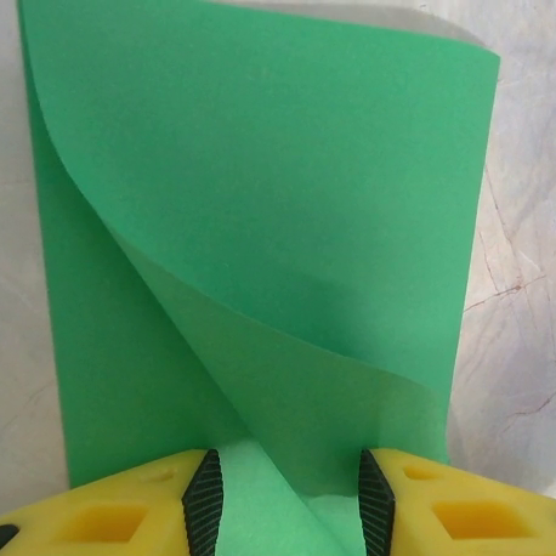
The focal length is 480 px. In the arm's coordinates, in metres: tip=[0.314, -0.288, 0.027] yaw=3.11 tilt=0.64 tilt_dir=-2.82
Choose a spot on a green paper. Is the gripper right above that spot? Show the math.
Green paper: pixel (260, 176)
Going straight down, the gripper lands at: (264, 453)
Error right in the image ≈ -0.001 m
Error up in the image ≈ 0.056 m
Image right, in the arm's axes = (cos(yaw), sin(yaw)) = (cos(3.11), sin(3.11)) = (-1.000, 0.032)
Image up, in the arm's axes = (-sin(yaw), cos(yaw)) = (-0.032, -1.000)
Move = error right × image right + error up × image up = -0.001 × (-1.000, 0.032) + 0.056 × (-0.032, -1.000) = (-0.001, -0.056) m
Target = tip + move = (0.314, -0.288) + (-0.001, -0.056) = (0.313, -0.344) m
Length of the move = √((-0.001)² + (-0.056)²) = 0.056 m
Lined up (within 0.02 m)? 0.056 ≥ 0.02, so no
